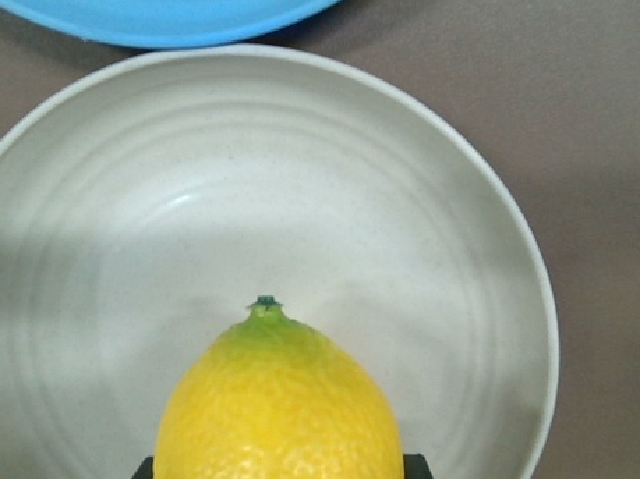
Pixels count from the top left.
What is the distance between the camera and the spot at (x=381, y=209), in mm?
177 millimetres, roughly.
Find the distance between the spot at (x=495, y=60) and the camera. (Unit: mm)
171 millimetres.
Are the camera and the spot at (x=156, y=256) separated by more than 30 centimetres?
nope
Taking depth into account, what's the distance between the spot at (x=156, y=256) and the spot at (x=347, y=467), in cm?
About 11.0 centimetres apart.
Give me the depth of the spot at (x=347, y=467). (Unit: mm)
112 millimetres or so.
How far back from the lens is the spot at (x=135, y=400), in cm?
It's 20.1 centimetres away.
